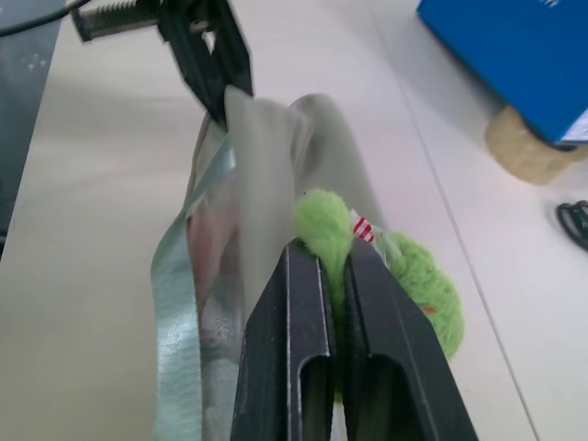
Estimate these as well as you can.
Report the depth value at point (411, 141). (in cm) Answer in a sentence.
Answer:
Relative to the camera, point (411, 141) sits at a depth of 42.6 cm.
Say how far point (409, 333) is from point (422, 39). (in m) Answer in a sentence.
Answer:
Measured point to point, point (409, 333) and point (422, 39) are 0.611 m apart.
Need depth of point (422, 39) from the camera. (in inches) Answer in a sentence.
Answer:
Seen from the camera, point (422, 39) lies at a depth of 22.0 in.
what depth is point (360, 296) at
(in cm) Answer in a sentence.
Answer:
Point (360, 296) lies at roughly 6.6 cm from the camera.
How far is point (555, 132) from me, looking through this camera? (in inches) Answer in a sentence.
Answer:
The z-distance from the camera to point (555, 132) is 16.0 in.
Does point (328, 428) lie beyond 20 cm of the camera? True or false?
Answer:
false
